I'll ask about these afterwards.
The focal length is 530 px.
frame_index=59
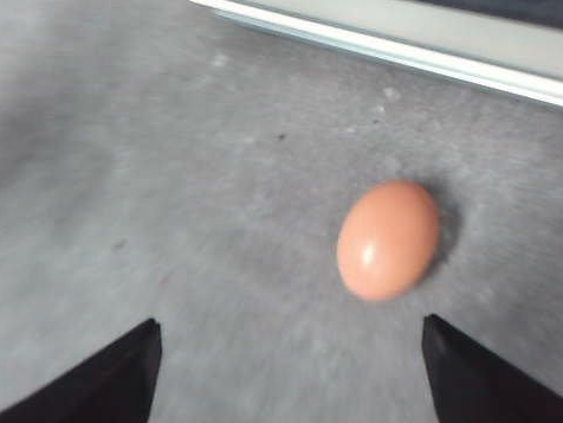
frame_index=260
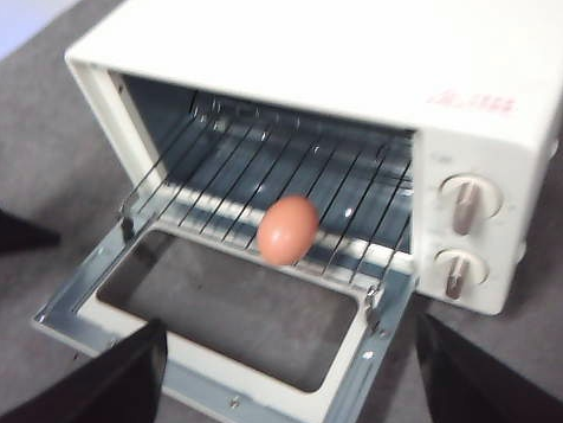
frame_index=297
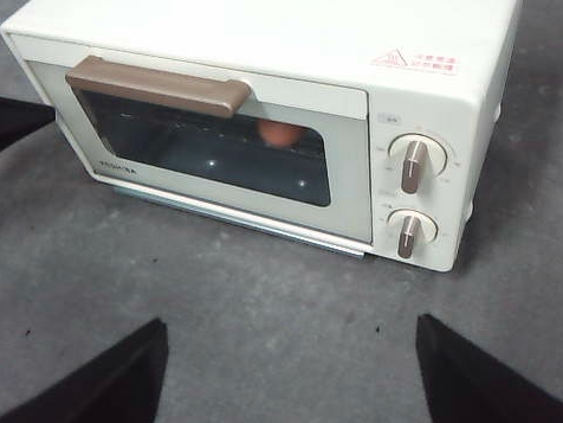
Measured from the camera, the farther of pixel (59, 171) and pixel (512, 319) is pixel (59, 171).
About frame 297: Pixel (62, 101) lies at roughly 475 mm from the camera.
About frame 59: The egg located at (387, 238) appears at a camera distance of 239 mm.
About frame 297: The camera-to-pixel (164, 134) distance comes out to 511 mm.
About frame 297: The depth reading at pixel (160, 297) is 479 mm.
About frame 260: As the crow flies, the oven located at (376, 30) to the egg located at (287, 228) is 158 mm.
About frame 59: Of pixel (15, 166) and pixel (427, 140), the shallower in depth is pixel (427, 140).
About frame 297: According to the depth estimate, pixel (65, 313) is 482 mm from the camera.
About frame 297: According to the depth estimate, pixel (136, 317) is 468 mm from the camera.
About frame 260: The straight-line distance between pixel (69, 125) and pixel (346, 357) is 506 mm.
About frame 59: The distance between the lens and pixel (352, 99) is 311 mm.
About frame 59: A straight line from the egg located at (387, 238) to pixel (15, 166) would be 294 mm long.
